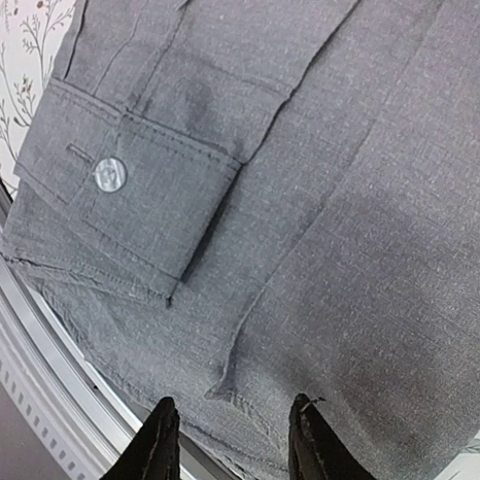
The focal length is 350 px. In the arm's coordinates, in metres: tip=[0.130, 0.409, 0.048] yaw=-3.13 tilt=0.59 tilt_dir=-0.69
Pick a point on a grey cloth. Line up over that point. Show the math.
Grey cloth: pixel (342, 191)
Going straight down, the gripper lands at: (269, 370)
Error right in the image ≈ 0.025 m
Error up in the image ≈ 0.063 m
Image right, in the arm's axes = (cos(yaw), sin(yaw)) = (cos(-3.13), sin(-3.13)) = (-1.000, -0.012)
Image up, in the arm's axes = (-sin(yaw), cos(yaw)) = (0.012, -1.000)
Move = error right × image right + error up × image up = 0.025 × (-1.000, -0.012) + 0.063 × (0.012, -1.000) = (-0.024, -0.063) m
New position = tip + move = (0.130, 0.409) + (-0.024, -0.063) = (0.106, 0.346) m
Distance to move = √((-0.024)² + (-0.063)²) = 0.067 m
Lined up before the move (within 0.02 m)? 0.067 ≥ 0.02, so no
